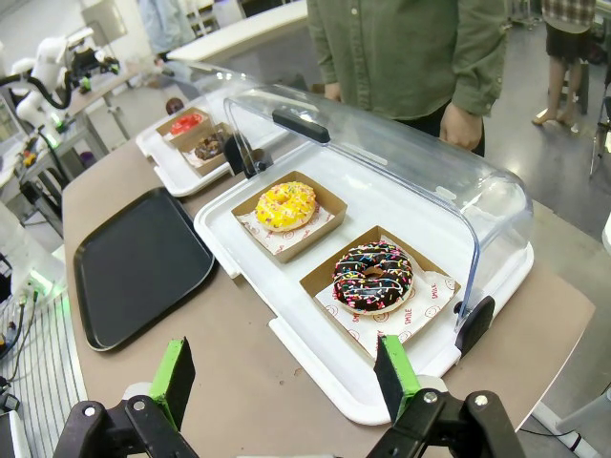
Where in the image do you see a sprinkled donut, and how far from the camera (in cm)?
[372, 279], 37.9 cm

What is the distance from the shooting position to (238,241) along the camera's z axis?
528 mm

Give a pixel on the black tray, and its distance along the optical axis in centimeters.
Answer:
(135, 267), 55.8 centimeters

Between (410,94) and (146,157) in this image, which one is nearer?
(410,94)

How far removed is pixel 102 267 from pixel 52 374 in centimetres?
33.8

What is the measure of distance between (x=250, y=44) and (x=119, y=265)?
104.8cm

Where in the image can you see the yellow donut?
(287, 206)

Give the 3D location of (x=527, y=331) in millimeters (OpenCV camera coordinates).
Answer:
(244, 106, 325)

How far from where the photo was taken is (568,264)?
3.734 feet

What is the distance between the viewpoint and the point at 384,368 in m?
0.114

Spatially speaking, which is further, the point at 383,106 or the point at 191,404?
the point at 383,106

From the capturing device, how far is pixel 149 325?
46.5cm

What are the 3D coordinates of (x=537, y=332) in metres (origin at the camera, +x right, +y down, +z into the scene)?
(0.255, 0.107, 0.319)

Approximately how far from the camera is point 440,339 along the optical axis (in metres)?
0.344

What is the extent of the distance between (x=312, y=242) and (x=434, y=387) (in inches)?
15.30

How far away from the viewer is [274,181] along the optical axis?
0.555 m

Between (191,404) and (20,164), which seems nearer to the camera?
(191,404)

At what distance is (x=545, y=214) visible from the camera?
4.362 feet

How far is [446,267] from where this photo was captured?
40.5 centimetres

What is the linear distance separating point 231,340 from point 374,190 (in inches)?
12.04
